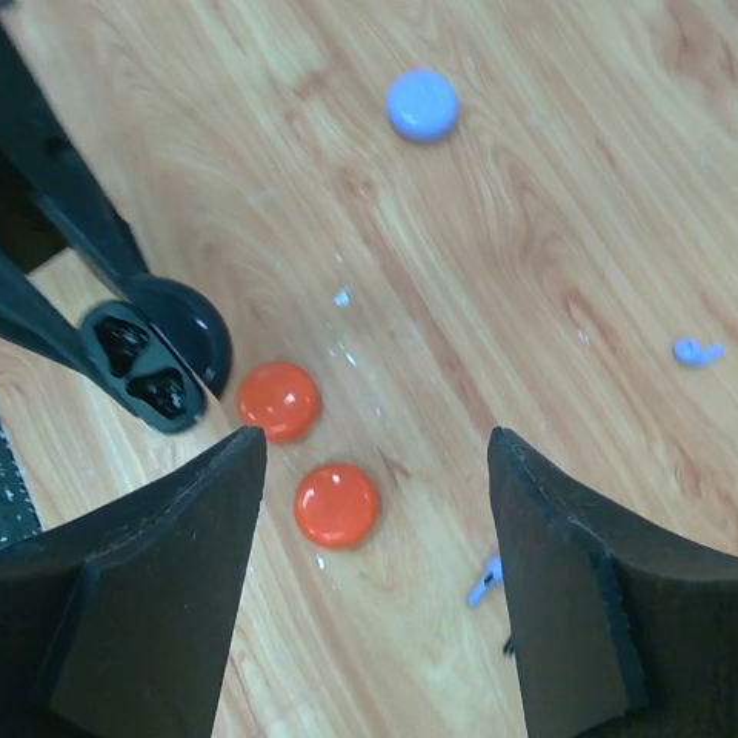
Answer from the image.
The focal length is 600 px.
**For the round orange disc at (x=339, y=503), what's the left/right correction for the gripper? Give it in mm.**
Left by 29 mm

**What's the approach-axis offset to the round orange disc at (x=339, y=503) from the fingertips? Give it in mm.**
80 mm

